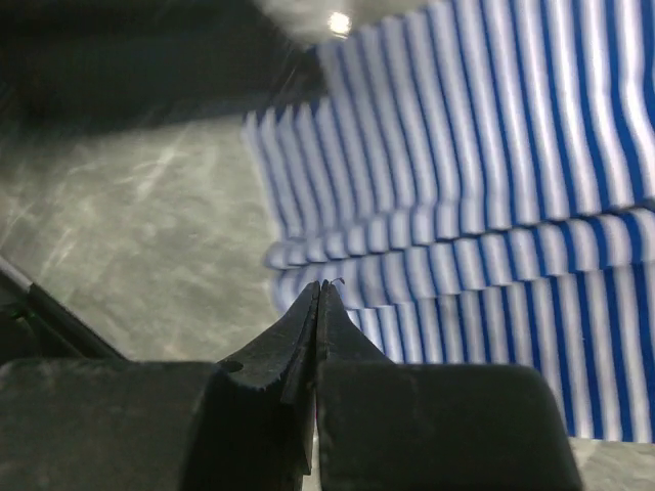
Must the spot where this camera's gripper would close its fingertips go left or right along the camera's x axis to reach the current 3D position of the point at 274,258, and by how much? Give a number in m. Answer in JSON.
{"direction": "left", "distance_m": 0.028}

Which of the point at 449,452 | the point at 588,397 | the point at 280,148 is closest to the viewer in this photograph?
the point at 449,452

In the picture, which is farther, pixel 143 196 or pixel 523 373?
pixel 143 196

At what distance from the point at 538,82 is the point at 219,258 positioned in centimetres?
18.3

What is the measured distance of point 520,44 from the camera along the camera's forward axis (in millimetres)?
155

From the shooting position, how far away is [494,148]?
0.166 metres

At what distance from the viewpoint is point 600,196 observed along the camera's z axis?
154mm

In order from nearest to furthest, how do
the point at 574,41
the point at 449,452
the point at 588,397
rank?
the point at 449,452 → the point at 574,41 → the point at 588,397

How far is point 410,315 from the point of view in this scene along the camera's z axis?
0.194m

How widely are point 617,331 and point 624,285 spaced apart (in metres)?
0.019

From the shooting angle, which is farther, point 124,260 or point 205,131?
point 124,260

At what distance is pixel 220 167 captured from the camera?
0.224 meters

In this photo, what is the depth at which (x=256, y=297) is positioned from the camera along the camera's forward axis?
23.1 centimetres

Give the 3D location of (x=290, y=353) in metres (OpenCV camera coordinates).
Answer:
(-0.009, 0.023, 0.083)

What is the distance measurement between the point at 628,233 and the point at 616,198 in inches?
0.56

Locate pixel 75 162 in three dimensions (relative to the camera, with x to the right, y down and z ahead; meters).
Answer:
(-0.178, -0.056, 0.272)

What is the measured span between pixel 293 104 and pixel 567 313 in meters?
0.157

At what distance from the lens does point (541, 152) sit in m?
0.159

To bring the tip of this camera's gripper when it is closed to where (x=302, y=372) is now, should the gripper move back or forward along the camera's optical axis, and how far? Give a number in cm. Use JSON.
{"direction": "back", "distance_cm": 7.8}

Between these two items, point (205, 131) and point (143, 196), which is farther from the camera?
point (143, 196)

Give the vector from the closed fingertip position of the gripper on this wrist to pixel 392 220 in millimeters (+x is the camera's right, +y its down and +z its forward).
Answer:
(32, -29, 40)

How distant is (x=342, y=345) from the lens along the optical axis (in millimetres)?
88

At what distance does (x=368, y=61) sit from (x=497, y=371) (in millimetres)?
173

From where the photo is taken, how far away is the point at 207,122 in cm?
22.2

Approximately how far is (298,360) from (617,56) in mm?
155

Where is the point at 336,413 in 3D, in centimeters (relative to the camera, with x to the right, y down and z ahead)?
(0.0, 1.3, 3.1)

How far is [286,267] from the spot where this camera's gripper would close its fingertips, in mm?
73
